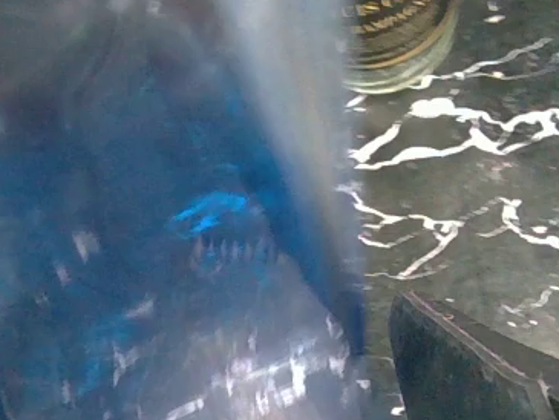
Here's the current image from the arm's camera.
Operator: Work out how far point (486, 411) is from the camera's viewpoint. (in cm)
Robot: 10 centimetres
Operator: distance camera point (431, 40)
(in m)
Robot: 0.36 metres
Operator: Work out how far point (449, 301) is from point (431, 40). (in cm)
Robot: 14 centimetres
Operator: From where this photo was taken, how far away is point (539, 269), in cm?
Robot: 32 centimetres
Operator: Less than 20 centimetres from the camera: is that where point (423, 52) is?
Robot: no
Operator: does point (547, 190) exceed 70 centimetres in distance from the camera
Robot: no
